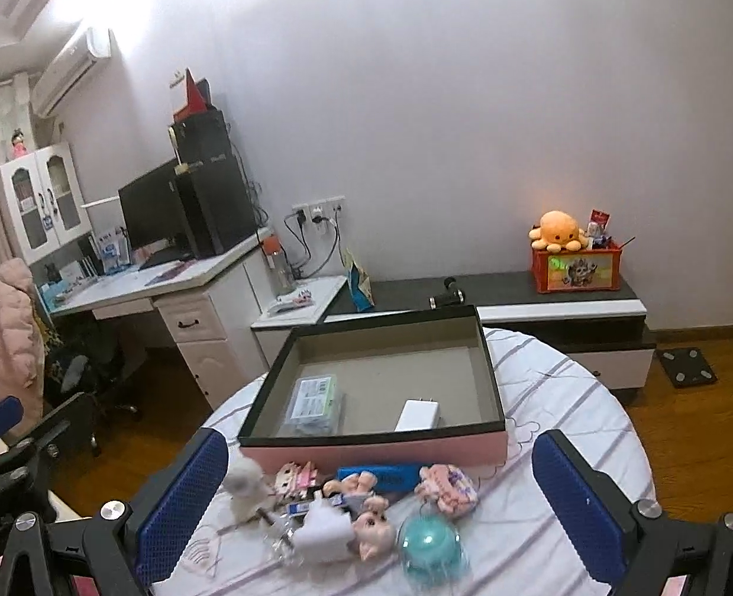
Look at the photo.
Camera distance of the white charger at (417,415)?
about 374 millimetres

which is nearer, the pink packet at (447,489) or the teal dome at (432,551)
the teal dome

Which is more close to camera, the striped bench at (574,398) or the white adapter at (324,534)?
the white adapter

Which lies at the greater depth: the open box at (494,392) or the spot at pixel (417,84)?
the spot at pixel (417,84)

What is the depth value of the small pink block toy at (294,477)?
about 332 millimetres

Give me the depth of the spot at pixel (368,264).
about 1572 millimetres

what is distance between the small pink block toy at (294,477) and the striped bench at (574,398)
about 324 millimetres

